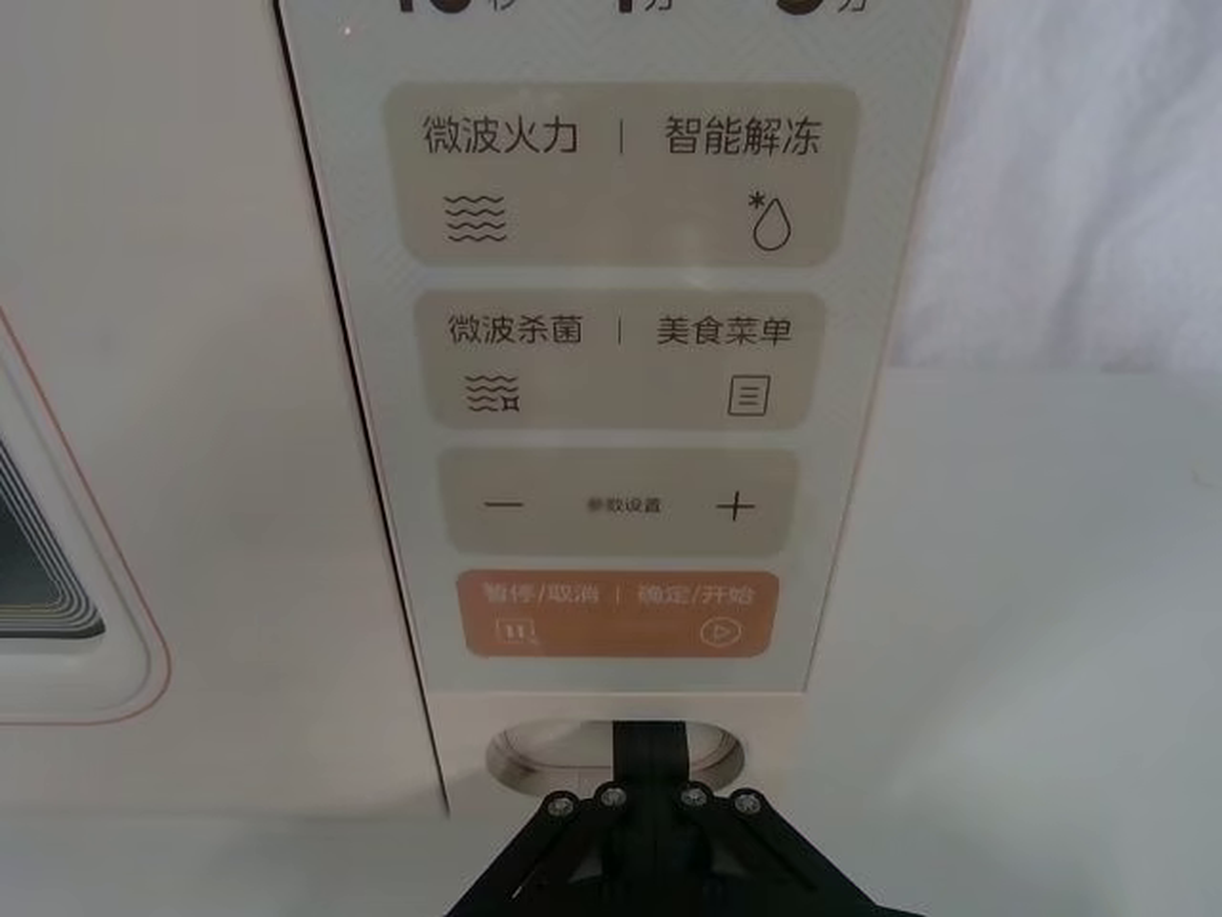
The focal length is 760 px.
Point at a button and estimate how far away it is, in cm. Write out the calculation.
Pixel: (516, 501)
Edges: (443, 503), (793, 503)
Size in the image = 793 - 443 = 350 px
True size: about 5.9 cm
Distance = focal length * true size / size in the image = 760 * 5.9 / 350 = 12.8 cm
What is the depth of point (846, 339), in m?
0.109
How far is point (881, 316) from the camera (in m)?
0.107
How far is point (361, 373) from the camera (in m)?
0.113
